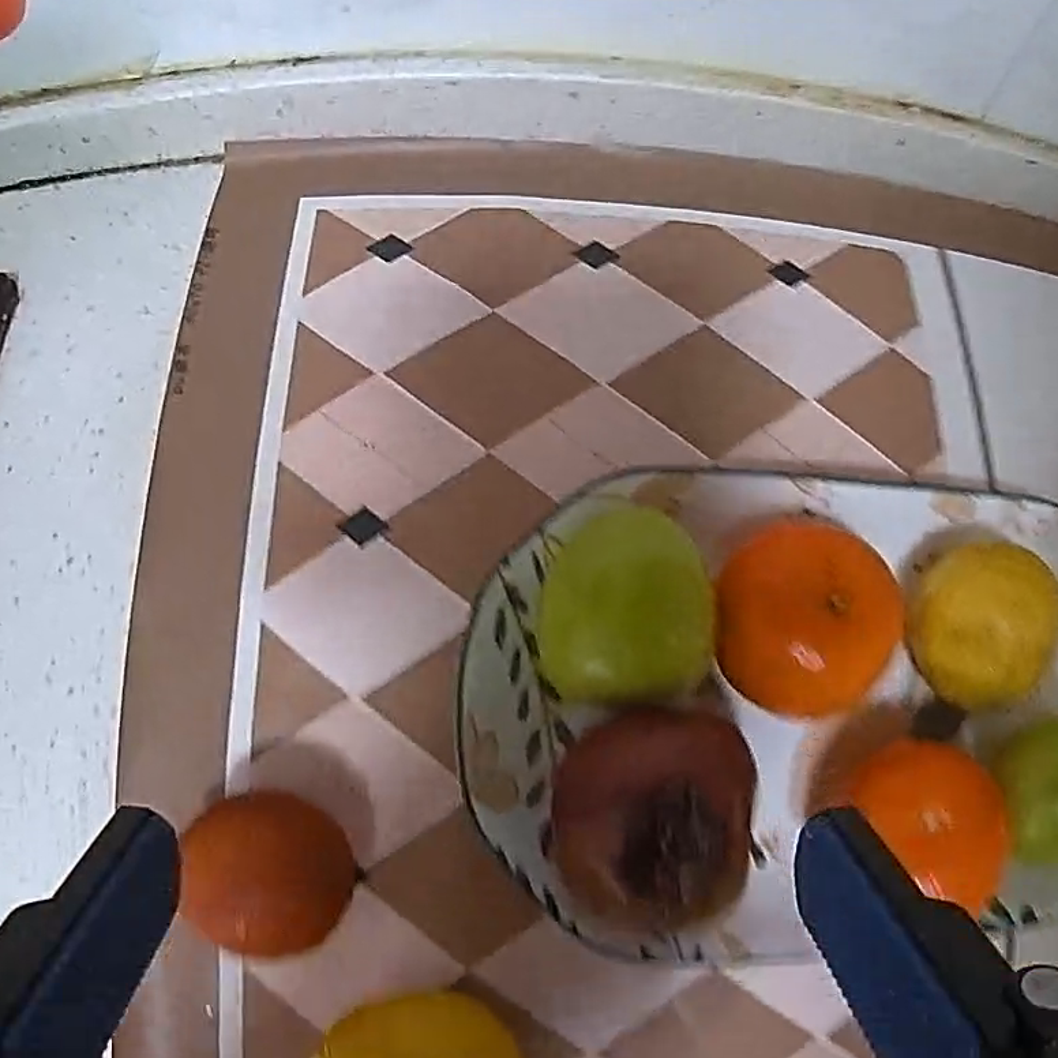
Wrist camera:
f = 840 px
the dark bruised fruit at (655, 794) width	0.052 m
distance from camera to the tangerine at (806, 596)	0.227 m
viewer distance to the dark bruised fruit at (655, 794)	0.203 m
